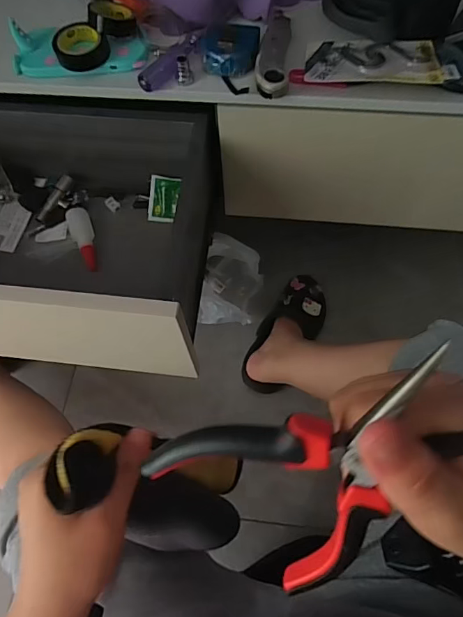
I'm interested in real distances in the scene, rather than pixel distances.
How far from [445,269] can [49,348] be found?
30.87 inches

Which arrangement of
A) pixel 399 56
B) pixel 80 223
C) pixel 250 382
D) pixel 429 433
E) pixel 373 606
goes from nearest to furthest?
1. pixel 429 433
2. pixel 373 606
3. pixel 399 56
4. pixel 80 223
5. pixel 250 382

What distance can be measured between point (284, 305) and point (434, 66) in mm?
453

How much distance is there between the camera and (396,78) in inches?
19.25

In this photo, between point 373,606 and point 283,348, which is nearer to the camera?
point 373,606

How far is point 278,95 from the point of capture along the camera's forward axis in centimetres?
49.5

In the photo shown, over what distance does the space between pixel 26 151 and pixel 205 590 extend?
67.0 cm

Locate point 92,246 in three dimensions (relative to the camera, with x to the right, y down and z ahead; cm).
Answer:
(-20.9, -9.4, 64.2)

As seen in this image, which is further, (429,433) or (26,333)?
(26,333)

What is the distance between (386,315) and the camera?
3.082ft

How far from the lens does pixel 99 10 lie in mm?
536

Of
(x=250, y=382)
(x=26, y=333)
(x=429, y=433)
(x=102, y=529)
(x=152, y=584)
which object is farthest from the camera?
(x=250, y=382)

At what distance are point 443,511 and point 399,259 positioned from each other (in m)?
0.84

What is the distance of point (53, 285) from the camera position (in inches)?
24.89

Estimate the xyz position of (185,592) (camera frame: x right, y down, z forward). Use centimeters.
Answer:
(-4.7, 29.1, 43.7)

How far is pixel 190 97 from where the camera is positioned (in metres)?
0.52

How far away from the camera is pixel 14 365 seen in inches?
32.59

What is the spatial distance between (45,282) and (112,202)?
0.17m

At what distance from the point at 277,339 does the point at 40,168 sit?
1.627 ft

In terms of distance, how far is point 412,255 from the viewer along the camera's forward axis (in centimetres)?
90.6

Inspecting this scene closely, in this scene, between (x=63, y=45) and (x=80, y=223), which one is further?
(x=80, y=223)

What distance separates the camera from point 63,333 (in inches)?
29.04

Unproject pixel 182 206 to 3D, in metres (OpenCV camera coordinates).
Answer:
(-0.060, -0.124, 0.521)
